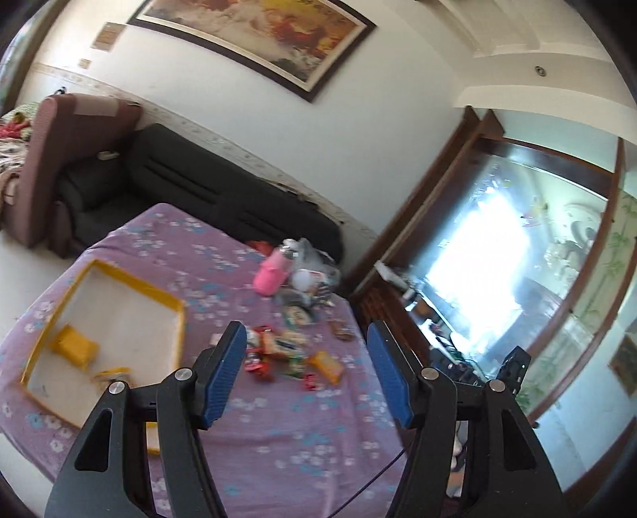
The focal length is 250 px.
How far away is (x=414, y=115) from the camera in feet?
5.732

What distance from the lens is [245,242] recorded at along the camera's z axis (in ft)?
5.469

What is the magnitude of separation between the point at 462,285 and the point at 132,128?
3.017 metres

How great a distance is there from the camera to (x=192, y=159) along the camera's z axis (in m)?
1.488

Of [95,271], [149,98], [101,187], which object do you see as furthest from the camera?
[149,98]

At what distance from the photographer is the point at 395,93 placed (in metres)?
1.639

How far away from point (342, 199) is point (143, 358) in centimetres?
195.7

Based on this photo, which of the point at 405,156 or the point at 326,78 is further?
the point at 405,156

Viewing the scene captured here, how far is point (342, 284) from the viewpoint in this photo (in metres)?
2.091

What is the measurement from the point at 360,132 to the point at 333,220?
2.609 ft

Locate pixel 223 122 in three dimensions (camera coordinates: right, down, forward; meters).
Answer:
(-0.633, -1.063, 1.588)

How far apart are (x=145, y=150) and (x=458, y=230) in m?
2.513

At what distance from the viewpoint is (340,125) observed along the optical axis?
174.7 centimetres

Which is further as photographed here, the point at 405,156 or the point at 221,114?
the point at 405,156

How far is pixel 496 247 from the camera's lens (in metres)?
1.837

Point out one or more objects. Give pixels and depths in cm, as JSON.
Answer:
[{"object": "yellow tray", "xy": [177, 307], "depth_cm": 46.4}, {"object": "loose snacks", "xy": [287, 355], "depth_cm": 55.0}]

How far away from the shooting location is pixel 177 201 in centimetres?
144.8

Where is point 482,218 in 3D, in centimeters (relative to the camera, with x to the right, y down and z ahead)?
(163.5, -40.5, 183.3)
